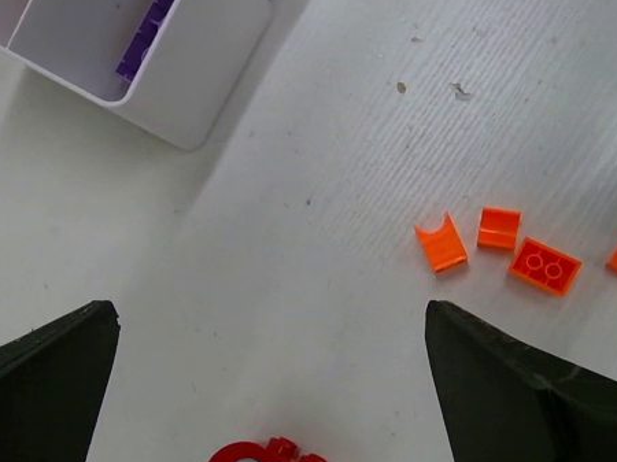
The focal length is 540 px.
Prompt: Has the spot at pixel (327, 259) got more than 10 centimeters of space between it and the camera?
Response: Yes

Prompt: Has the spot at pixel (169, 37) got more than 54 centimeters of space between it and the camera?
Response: No

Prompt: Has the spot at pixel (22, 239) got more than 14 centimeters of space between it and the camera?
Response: Yes

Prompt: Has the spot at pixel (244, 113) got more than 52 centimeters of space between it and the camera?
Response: No

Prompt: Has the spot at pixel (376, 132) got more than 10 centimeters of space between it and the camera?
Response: Yes

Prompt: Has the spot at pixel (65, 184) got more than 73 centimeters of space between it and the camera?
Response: No

